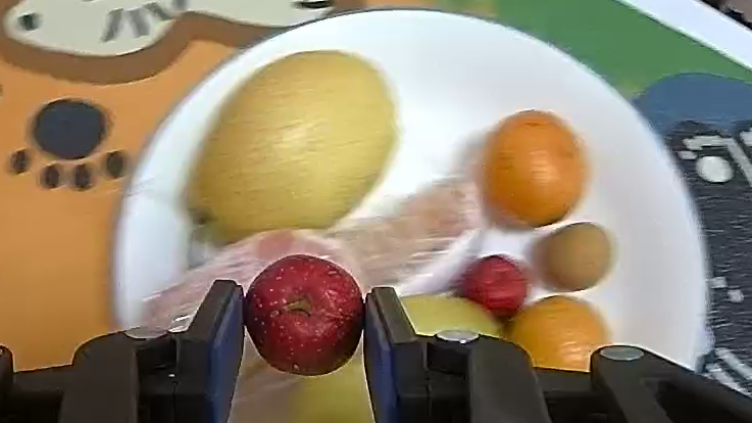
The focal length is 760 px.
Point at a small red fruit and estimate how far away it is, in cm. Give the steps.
Position in the image: (300, 312)
Edges: (303, 254), (303, 374)
Apparent size = 374 − 254 = 120 px
Physical size ≈ 2.3 cm
Depth = focal length × physical size / apparent size = 760 × 2.3 / 120 = 14.6 cm
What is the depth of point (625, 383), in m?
0.082
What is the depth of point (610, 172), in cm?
27.8
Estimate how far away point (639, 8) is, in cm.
36.6
